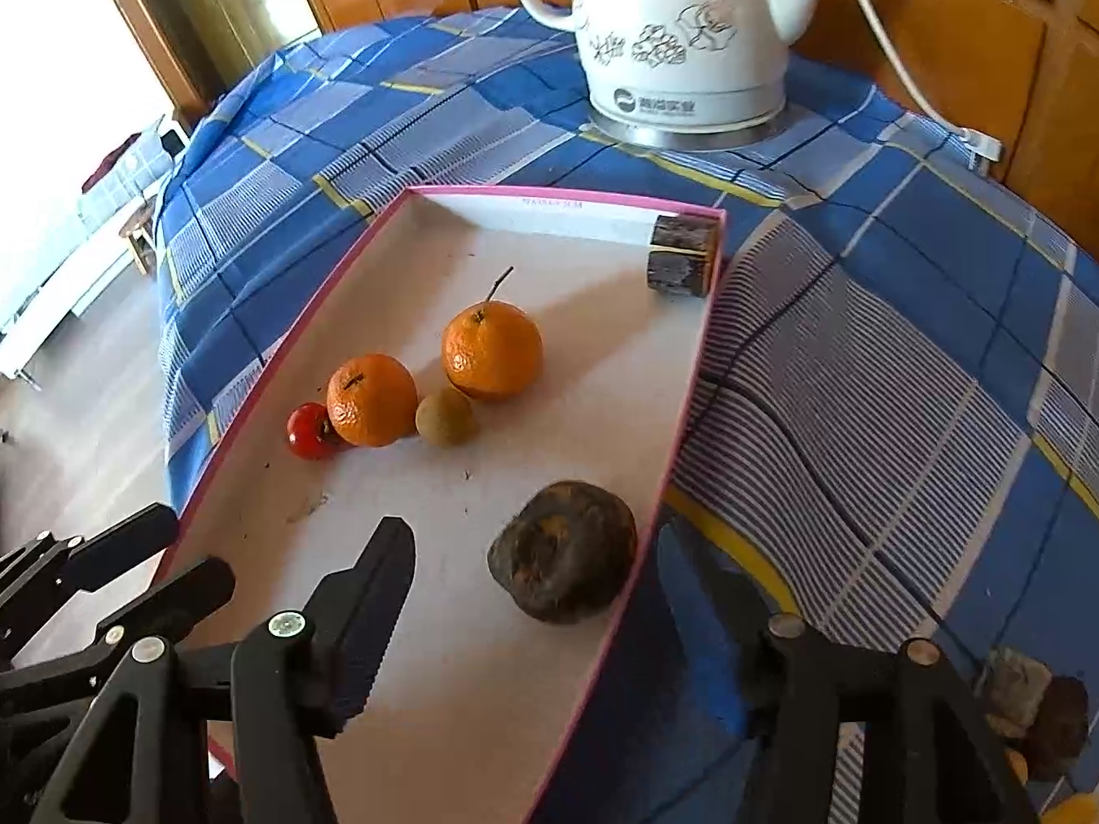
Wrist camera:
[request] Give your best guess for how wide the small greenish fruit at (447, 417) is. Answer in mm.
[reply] Just about 24 millimeters.
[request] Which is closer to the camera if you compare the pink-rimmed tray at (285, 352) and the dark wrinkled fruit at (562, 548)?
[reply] That's the dark wrinkled fruit.
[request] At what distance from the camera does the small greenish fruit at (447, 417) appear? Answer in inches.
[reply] It's 7.5 inches away.
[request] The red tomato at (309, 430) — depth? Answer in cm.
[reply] Maybe 20.0 centimeters.
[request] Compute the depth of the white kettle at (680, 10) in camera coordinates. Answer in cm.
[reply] The white kettle at (680, 10) sits about 21.3 centimeters away.
